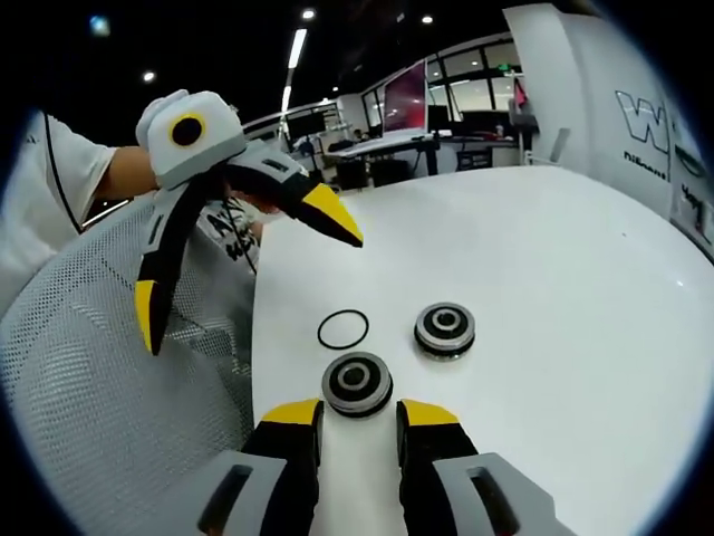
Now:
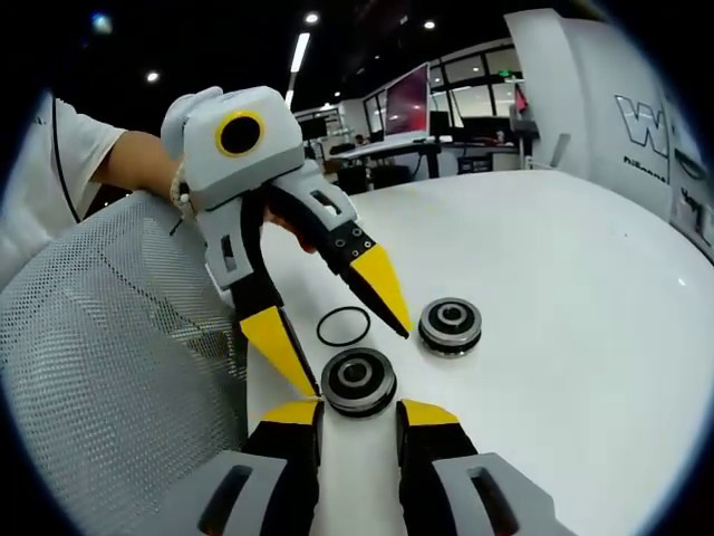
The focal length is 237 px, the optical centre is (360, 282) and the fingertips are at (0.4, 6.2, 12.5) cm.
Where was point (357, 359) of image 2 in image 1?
[356, 363]
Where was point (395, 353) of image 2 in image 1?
[391, 356]
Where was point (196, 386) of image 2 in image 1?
[201, 387]
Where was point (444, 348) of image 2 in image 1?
[439, 353]
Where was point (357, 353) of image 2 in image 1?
[356, 357]
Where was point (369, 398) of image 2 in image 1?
[367, 400]
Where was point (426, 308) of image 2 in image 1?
[421, 314]
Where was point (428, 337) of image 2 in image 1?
[424, 342]
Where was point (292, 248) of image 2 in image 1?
[294, 249]
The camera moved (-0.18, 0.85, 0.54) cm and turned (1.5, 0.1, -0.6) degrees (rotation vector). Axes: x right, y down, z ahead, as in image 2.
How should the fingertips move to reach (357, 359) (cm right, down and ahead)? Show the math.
Same point in image 1: (356, 363)
Lens distortion: small
Corrected for the turn = (356, 363) rotated by (-1.5, -0.1, 0.6) degrees = (355, 370)
Shift in y = 370 − 359 = 11 px
Pixels from centre = 370 − 282 = 88 px
Depth = (focal length × move down − pixels from centre × move ahead) ÷ shift = (237 × 0.85 − 88 × 0.54) ÷ 11 = (201.45 − 47.52) ÷ 11 = 153.93 ÷ 11 = 14.0 cm
Right of the camera ≈ -0.2 cm
Down from the camera ≈ 4.7 cm
Offset = (right, down, depth) − fingertips = (-0.2, 4.7, 14.0) − (0.4, 6.2, 12.5) = (-0.6, -1.5, 1.5) cm
Between the fingers? maybe
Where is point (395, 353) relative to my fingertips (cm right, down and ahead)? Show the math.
Same point in image 1: (391, 356)
Lens distortion: small
Corrected for the turn = (391, 356) rotated by (-1.5, -0.1, 0.6) degrees = (390, 363)
Shift in y = 363 − 353 = 10 px
Pixels from centre = 363 − 282 = 81 px
Depth = (focal length × move down − pixels from centre × move ahead) ÷ shift = (237 × 0.85 − 81 × 0.54) ÷ 10 = (201.45 − 43.74) ÷ 10 = 157.71 ÷ 10 = 15.8 cm
Right of the camera ≈ 2.4 cm
Down from the camera ≈ 4.9 cm
Offset = (right, down, depth) − fingertips = (2.4, 4.9, 15.8) − (0.4, 6.2, 12.5) = (2.0, -1.3, 3.3) cm
Between the fingers? no
